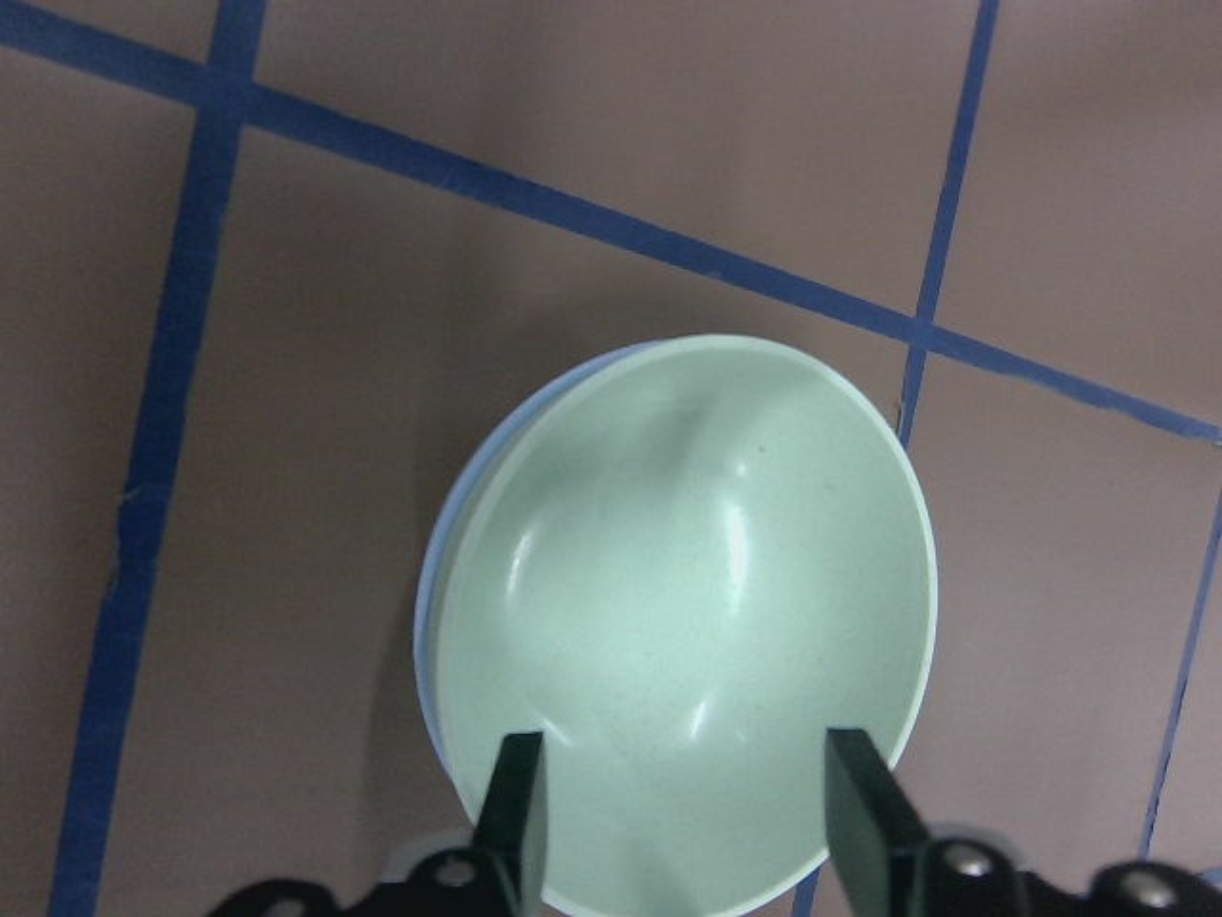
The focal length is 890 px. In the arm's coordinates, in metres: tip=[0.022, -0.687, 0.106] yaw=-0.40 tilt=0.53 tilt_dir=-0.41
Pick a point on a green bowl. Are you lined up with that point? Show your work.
Green bowl: pixel (709, 595)
Going straight down, the gripper lands at: (493, 646)
Offset right in the picture ≈ 0.073 m
Offset up in the picture ≈ 0.002 m
Picture right, in the arm's axes = (cos(yaw), sin(yaw)) = (cos(-0.40), sin(-0.40)) = (0.921, -0.389)
Picture up, in the arm's axes = (-sin(yaw), cos(yaw)) = (0.389, 0.921)
Move = offset right * picture right + offset up * picture up = 0.073 * (0.921, -0.389) + 0.002 * (0.389, 0.921) = (0.068, -0.027) m
New position = tip + move = (0.022, -0.687) + (0.068, -0.027) = (0.090, -0.714) m
Length of the move = sqrt(0.068^2 + (-0.027)^2) = 0.073 m
Lined up (within 0.02 m)? 0.073 >= 0.02, so no
